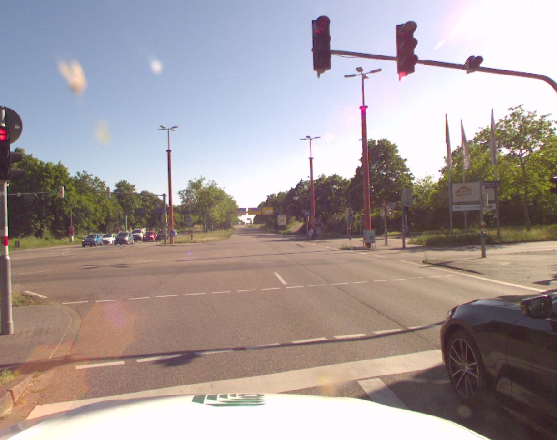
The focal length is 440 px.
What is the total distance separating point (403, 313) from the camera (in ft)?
26.5

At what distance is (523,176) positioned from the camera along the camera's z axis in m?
40.5

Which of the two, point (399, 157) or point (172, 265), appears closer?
point (172, 265)

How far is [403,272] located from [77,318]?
35.6 feet

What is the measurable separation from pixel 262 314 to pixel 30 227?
2451 inches

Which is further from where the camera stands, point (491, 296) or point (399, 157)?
point (399, 157)

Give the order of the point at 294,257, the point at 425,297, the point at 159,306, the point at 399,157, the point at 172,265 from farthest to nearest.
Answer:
the point at 399,157 → the point at 294,257 → the point at 172,265 → the point at 425,297 → the point at 159,306

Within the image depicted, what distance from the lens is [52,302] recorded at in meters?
9.42

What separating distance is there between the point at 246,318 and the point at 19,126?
4907 millimetres

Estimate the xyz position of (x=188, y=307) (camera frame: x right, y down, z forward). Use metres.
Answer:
(-1.90, 1.78, 8.89)

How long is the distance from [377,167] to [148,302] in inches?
2373

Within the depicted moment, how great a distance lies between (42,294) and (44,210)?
61.6 metres

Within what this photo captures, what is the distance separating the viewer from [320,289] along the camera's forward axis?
1141 cm

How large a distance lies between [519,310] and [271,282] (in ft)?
32.5

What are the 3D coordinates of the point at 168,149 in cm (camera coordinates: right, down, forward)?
(-1227, -754, 4719)

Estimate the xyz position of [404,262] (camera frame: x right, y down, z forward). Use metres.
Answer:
(5.14, 1.76, 19.35)

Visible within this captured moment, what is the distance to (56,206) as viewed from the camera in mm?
61756

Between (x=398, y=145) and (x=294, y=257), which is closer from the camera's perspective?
(x=294, y=257)

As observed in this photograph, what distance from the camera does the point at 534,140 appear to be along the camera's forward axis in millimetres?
38919

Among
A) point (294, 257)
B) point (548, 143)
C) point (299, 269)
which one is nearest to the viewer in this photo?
point (299, 269)

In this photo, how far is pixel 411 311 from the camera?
27.6 ft

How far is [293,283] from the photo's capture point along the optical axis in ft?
41.2

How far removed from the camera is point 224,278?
13.5m
